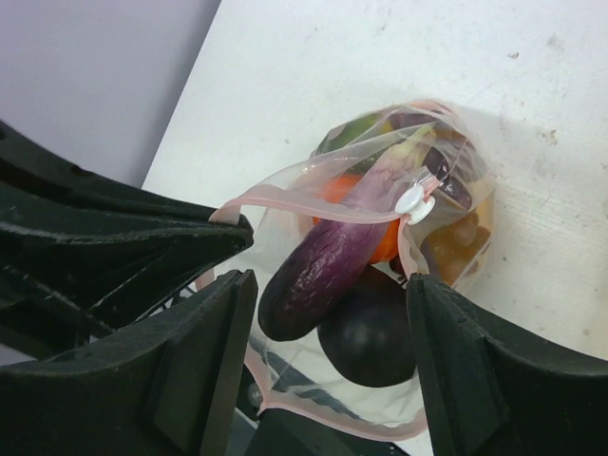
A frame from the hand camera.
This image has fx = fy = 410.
The surface at (x=197, y=356) — depth? Roughly is fine.
94 millimeters
Quick one: depth of the surface at (x=376, y=96)? Roughly is fine.
486 millimeters
is the surface at (x=278, y=131) more distant from the lens than the surface at (x=82, y=196)
(yes/no)
yes
Let me check the distance from the surface at (x=29, y=265) to the surface at (x=278, y=131). Roughly is fine.
418 millimeters
Distance of the surface at (x=385, y=244) relative to the surface at (x=376, y=96)? Roughly is fine.
313 millimeters
